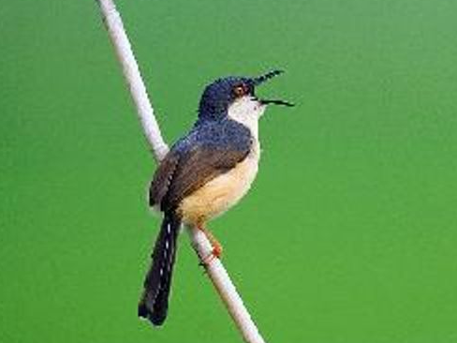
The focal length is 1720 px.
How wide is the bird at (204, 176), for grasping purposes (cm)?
3.9
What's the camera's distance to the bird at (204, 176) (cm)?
75.4
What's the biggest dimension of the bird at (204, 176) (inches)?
4.6
